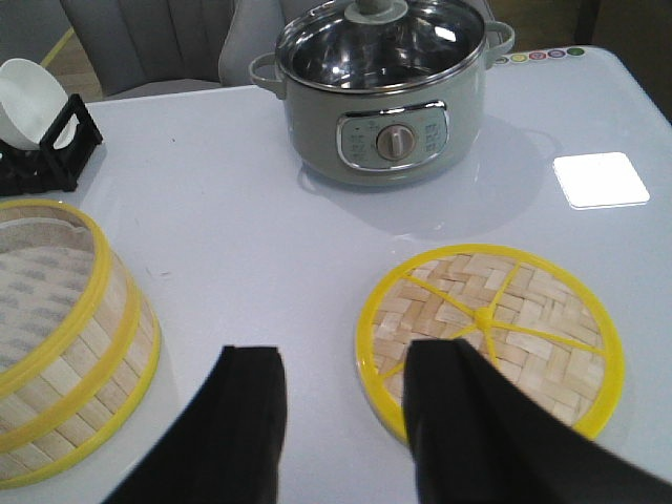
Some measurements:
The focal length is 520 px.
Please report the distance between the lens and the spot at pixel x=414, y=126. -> around 53.9 cm
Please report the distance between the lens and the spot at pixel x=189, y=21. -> around 139.3 cm
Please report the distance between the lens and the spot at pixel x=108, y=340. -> around 41.8 cm
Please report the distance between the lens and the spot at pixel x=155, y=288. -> around 56.1 cm
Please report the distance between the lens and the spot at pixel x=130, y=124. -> around 80.2 cm
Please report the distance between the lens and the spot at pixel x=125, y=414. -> around 45.0 cm
